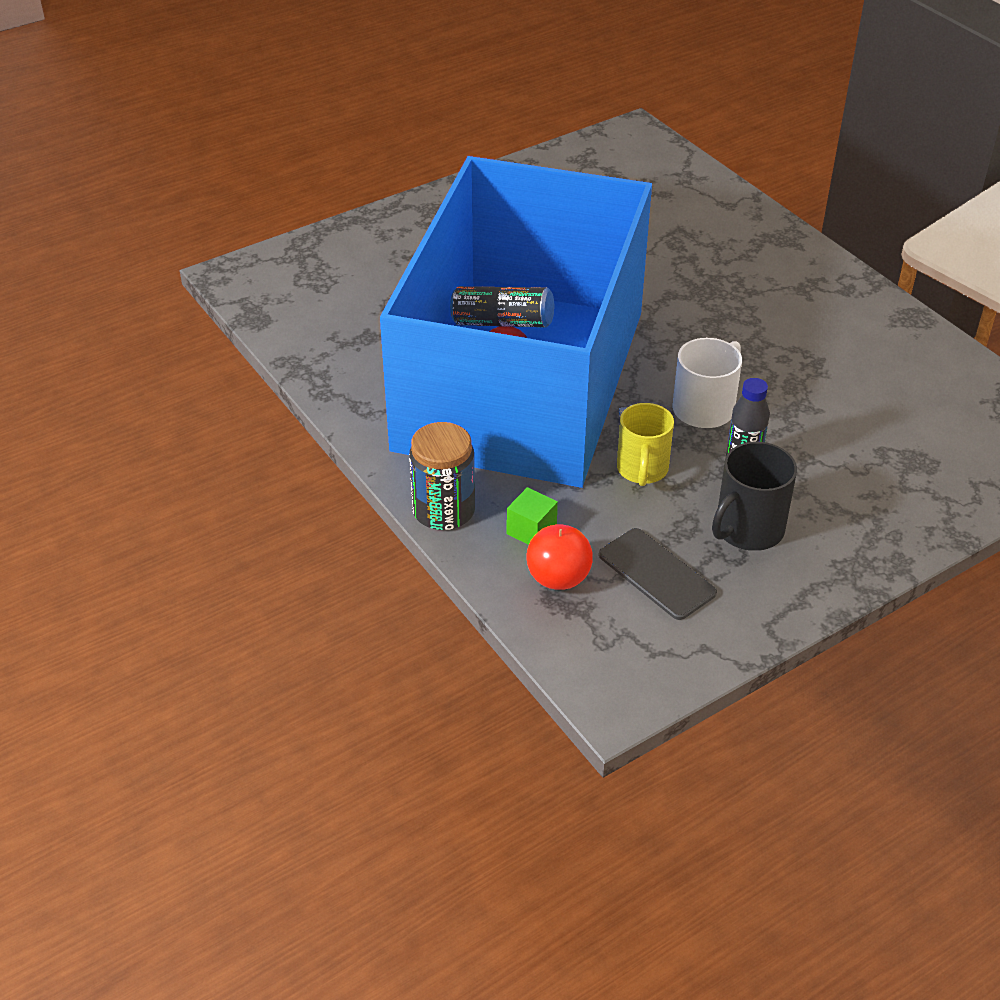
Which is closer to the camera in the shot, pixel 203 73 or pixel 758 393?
pixel 758 393

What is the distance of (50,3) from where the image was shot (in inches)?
174.53

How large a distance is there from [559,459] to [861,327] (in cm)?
55.5

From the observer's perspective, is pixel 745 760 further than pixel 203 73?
No

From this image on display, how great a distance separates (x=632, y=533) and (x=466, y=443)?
0.773 ft

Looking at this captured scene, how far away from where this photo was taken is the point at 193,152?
382.3 centimetres

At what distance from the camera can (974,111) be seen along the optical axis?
2859 mm

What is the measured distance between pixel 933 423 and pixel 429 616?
1.059 m

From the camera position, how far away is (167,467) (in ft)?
9.715

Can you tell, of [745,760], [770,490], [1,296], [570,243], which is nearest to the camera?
[770,490]

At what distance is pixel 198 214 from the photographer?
361.6 centimetres

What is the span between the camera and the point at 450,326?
1750mm

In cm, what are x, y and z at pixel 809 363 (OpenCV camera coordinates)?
(43.4, -19.2, 204.9)

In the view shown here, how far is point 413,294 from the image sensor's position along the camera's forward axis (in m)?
1.862

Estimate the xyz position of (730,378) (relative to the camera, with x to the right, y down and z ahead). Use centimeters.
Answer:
(30.0, -15.8, 190.1)

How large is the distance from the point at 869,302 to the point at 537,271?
1.616ft

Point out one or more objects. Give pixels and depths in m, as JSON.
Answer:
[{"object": "jar", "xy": [442, 476], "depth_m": 1.742}]

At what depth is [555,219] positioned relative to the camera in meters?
2.050
